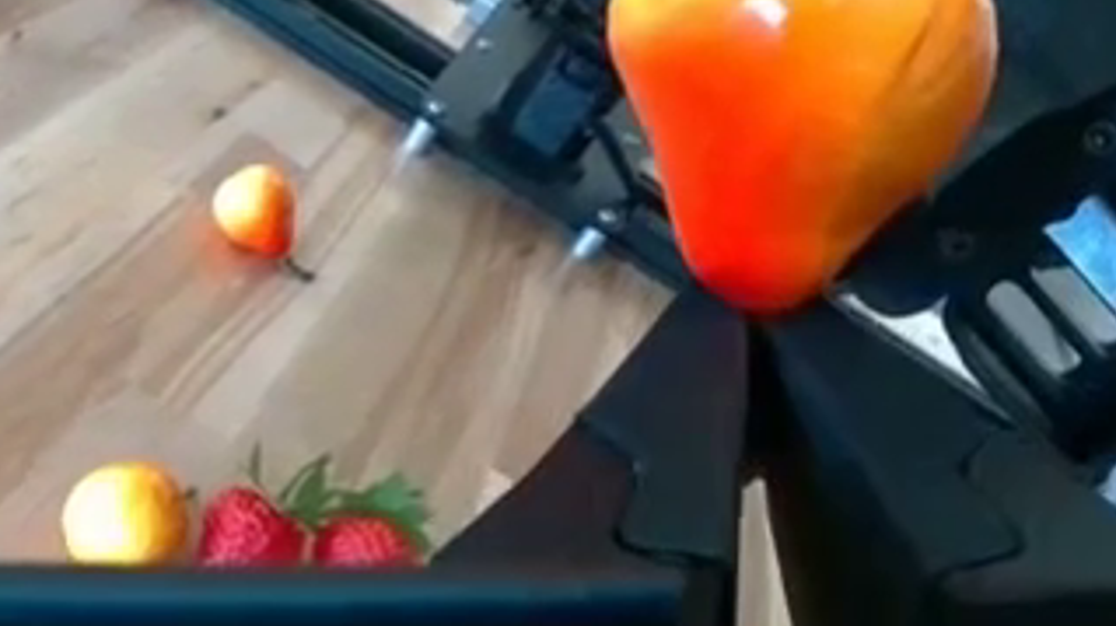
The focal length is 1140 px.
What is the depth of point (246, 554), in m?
0.328
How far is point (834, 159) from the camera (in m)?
0.092
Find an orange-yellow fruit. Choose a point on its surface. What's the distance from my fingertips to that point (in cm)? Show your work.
Where the fingertips would meet: at (738, 346), depth ≈ 11.0 cm
Orange-yellow fruit: at (124, 522), depth ≈ 31.3 cm
Forward = object depth - fingertip depth = 31.3 - 11.0 = 20.3 cm
Right of the fingertips ≈ -15.2 cm
Down from the fingertips ≈ 8.5 cm
Total distance = √(forward² + right² + down²) = √(20.3² + (-15.2)² + 8.5²) = 26.7 cm
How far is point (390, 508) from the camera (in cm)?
36.0
